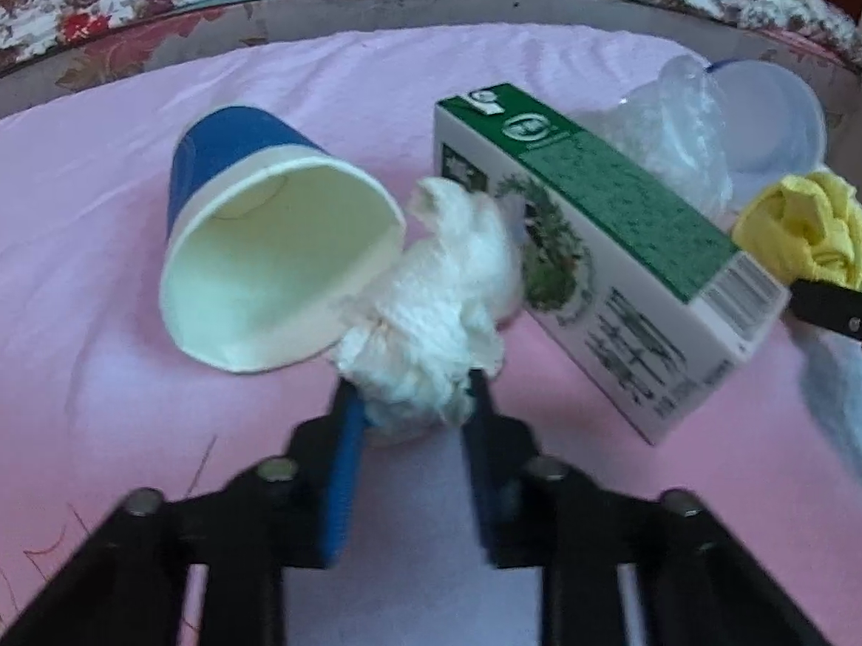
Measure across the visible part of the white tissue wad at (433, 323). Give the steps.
Physical size ≈ 7.4 cm
Edges: (377, 428), (497, 205)
Apparent size = √((497 − 377)² + (428 − 205)²) = 253 px
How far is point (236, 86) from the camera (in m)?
0.27
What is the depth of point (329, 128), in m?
0.23
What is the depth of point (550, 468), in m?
0.08
